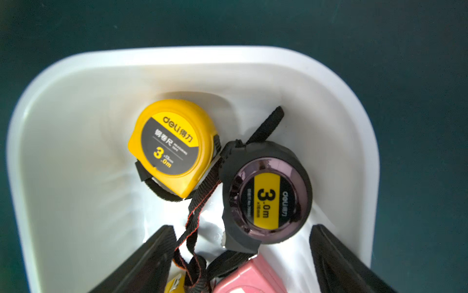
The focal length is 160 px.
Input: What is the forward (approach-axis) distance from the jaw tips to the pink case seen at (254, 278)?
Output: 0.3 inches
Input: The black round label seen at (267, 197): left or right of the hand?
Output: right
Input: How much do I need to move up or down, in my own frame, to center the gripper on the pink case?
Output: 2.2 inches down
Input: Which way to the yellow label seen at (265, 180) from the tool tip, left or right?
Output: right
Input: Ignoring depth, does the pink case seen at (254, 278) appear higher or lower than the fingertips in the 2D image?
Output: lower
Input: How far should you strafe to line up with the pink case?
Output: 0.5 inches to the right
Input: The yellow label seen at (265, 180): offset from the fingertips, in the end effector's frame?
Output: 0.6 inches to the right, then 1.1 inches up, then 0.6 inches forward
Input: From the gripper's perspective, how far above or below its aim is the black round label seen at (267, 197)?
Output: 0.7 inches up
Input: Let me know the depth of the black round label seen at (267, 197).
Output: 3.8 inches
